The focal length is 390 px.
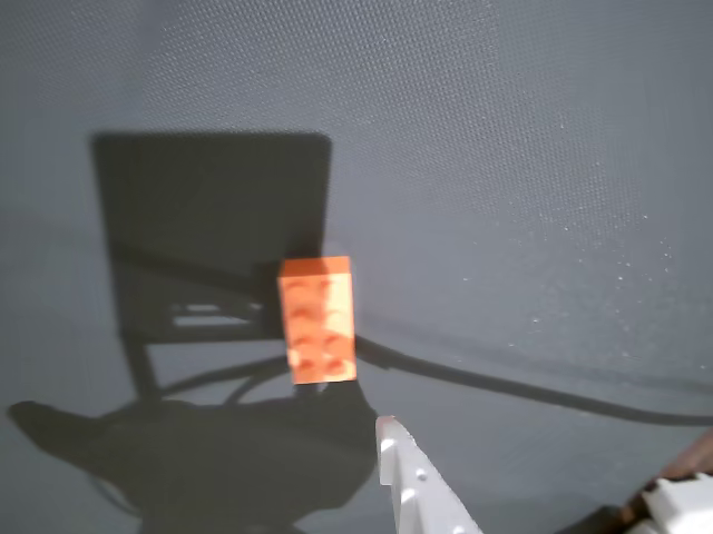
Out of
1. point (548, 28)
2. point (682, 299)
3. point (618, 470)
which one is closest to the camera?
point (548, 28)

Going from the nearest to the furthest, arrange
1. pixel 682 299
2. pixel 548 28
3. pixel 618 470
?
1. pixel 548 28
2. pixel 682 299
3. pixel 618 470

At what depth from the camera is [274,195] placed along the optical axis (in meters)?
0.107

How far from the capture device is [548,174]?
0.105 m

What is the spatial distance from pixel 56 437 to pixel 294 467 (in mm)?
88

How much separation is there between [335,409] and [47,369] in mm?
98

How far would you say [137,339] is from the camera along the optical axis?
4.91 inches

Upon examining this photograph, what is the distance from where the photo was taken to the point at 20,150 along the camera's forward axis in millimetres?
102

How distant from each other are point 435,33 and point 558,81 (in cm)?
3.3

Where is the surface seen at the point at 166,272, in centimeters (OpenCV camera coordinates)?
(-4.7, -0.6, 11.5)

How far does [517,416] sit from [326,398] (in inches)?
2.70

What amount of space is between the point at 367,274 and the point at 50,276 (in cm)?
9.4

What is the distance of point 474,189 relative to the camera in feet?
0.349

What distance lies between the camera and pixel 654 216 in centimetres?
11.0

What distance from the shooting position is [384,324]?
12.3 centimetres

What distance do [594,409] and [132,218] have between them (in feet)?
0.541

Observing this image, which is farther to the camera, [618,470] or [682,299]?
[618,470]

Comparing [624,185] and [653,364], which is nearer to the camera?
[624,185]

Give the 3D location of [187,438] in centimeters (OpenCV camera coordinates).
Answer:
(-5.0, 5.4, 14.1)

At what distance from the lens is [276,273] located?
0.380ft

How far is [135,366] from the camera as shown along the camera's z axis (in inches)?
5.07

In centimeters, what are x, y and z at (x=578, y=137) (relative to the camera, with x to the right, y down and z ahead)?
(6.6, -4.1, 10.1)

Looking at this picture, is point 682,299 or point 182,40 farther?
point 682,299
